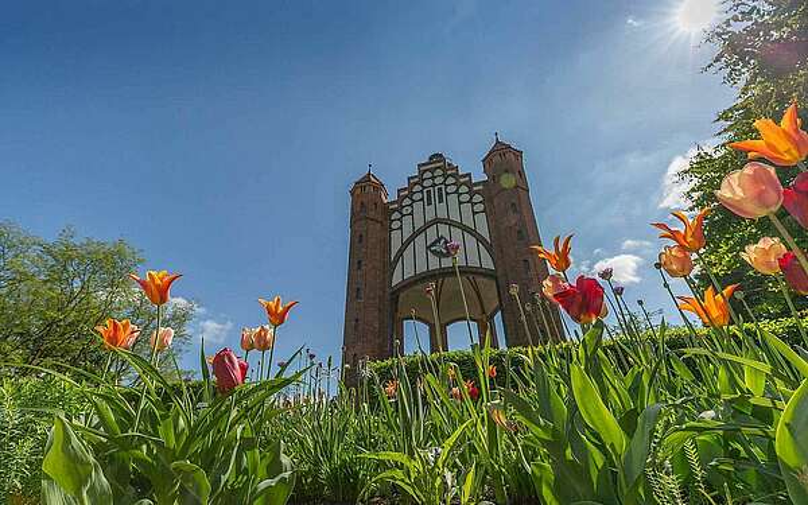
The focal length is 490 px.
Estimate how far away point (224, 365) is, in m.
0.613
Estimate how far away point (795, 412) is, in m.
0.385
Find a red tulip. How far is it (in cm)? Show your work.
Position in the image: (583, 300)
Edges: (559, 291), (605, 311)
Apparent size = sqrt((605 - 559)^2 + (311 - 291)^2) = 50 px
Actual size ≈ 6.5 cm
Distance from the camera = focal length * actual size / apparent size = 490 * 6.5 / 50 = 63.7 cm
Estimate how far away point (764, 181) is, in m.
0.483
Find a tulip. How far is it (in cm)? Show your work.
Position in the image: (752, 191)
Edges: (715, 194), (781, 189)
Apparent size = sqrt((781 - 715)^2 + (194 - 189)^2) = 66 px
Actual size ≈ 6.6 cm
Distance from the camera = focal length * actual size / apparent size = 490 * 6.6 / 66 = 49.0 cm
